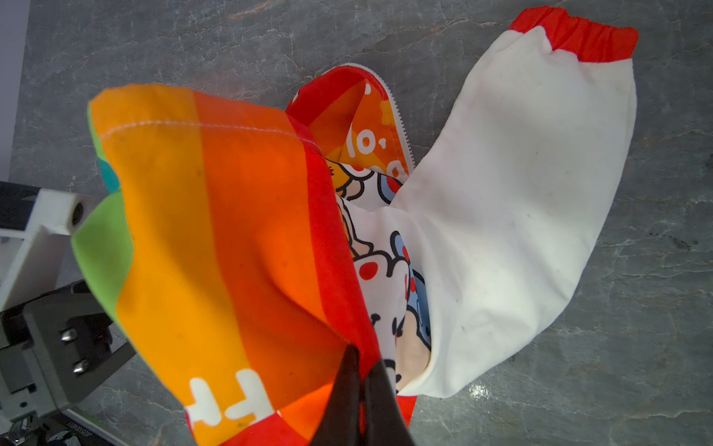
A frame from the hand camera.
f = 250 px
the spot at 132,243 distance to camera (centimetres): 7
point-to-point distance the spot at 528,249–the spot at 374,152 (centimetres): 14
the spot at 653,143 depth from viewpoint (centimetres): 18
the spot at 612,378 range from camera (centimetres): 19
